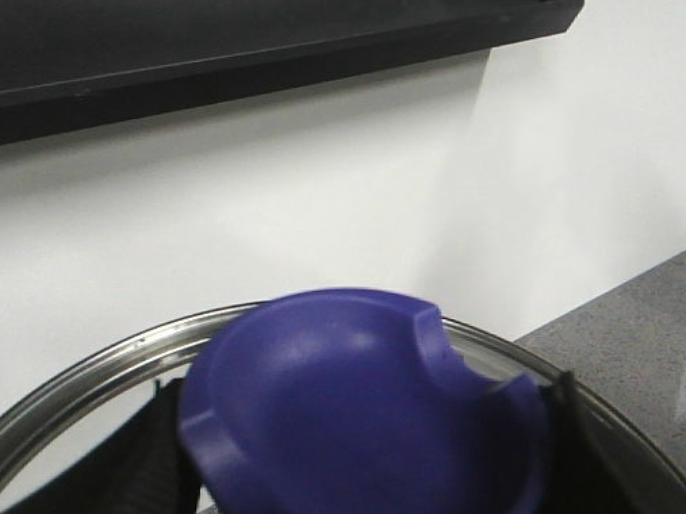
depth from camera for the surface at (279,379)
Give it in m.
0.113 m
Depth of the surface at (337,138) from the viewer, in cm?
45.1 cm
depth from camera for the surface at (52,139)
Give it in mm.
353 mm
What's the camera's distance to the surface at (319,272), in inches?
18.9 in
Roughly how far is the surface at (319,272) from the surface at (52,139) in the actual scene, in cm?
19.9 cm
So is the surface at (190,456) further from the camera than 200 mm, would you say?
no
